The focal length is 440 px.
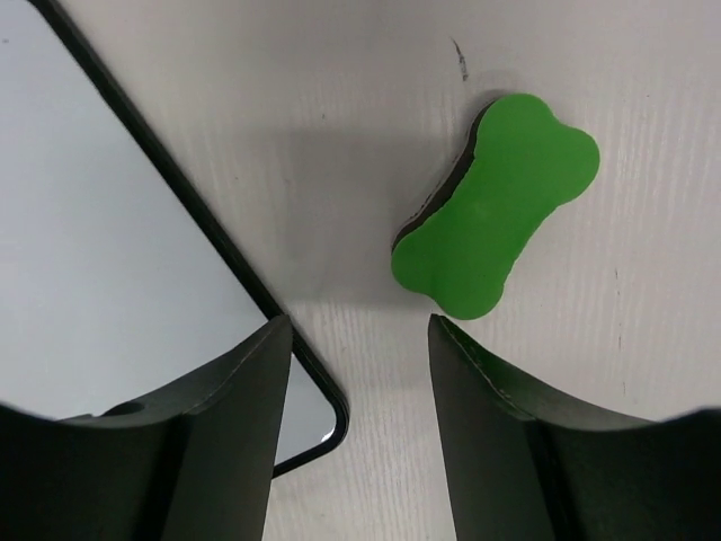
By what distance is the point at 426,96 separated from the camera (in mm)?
146

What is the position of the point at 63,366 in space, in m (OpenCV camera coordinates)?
(-0.129, 0.039, 0.188)

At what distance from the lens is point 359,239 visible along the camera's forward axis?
0.538ft

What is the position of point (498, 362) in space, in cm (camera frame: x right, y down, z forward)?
(3.2, 2.0, 10.2)

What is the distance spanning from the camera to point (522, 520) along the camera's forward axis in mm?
69

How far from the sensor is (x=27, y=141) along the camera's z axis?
0.516 feet

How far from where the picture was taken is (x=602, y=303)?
0.168m

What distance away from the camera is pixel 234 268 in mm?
170

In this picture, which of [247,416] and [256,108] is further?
[256,108]

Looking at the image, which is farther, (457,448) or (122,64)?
(122,64)

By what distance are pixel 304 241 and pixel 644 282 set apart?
129mm

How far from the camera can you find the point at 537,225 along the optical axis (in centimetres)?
14.5

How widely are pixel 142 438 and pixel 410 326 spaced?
0.131 meters

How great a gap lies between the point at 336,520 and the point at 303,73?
19.7 centimetres

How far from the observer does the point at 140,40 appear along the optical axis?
0.474 feet

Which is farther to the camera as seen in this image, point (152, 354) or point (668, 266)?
point (152, 354)

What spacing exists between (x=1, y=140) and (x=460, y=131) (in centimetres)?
16.4

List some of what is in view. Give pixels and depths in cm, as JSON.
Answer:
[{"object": "small green eraser", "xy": [495, 205], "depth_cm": 14.3}]
